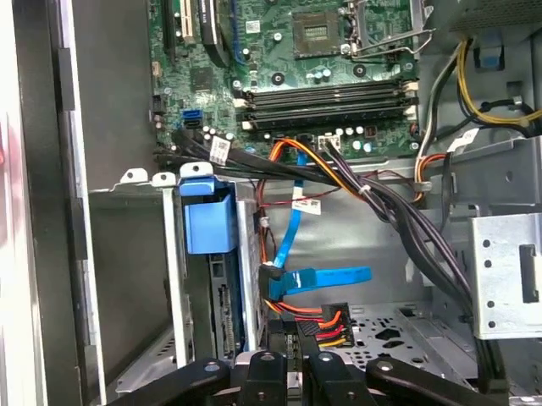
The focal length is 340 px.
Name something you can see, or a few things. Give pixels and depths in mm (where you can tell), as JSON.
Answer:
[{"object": "dark plug", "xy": [340, 315], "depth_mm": 190}, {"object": "flat blue cable", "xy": [318, 277]}]

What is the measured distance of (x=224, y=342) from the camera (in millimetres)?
183

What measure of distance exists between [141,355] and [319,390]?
0.181 meters

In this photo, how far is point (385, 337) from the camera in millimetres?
273

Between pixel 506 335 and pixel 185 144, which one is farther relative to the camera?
pixel 185 144

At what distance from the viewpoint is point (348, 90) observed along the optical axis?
0.989 ft

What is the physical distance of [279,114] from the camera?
304 mm

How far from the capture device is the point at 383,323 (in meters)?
0.302

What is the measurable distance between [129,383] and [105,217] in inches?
4.10

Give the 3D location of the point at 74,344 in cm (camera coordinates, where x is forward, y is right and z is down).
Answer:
(16.6, -9.7, 6.9)

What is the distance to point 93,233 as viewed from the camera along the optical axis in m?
0.206

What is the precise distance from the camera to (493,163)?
197 mm

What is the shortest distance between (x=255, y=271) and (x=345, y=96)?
18.1 centimetres

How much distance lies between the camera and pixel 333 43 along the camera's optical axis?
305mm

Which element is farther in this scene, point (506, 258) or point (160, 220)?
point (160, 220)

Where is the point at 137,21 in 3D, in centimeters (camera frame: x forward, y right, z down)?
(29.8, -11.8, -16.6)

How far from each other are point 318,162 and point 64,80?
0.562 ft
